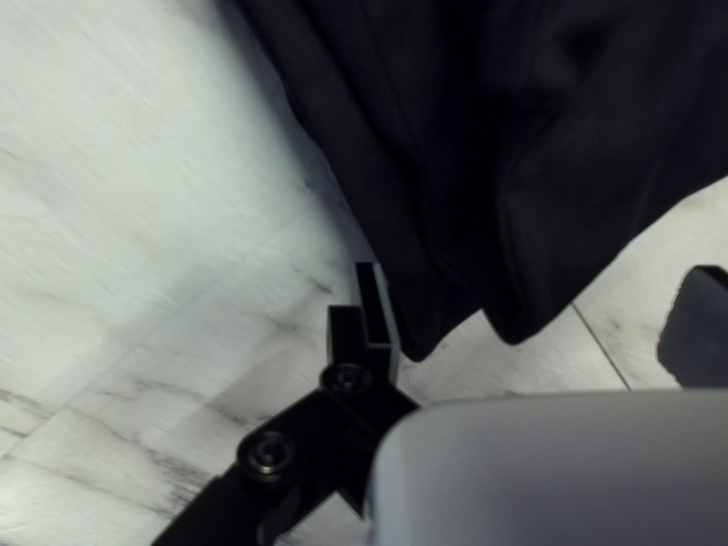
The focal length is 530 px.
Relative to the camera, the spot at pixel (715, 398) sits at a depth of 8.6 centimeters.
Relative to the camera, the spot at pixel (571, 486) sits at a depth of 7.0 centimeters.
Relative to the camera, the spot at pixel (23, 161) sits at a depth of 15.7 centimeters.
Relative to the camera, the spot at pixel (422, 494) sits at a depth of 6.9 centimeters.
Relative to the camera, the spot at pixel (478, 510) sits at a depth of 6.8 centimeters.
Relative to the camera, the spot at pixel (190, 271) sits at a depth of 18.8 centimeters.
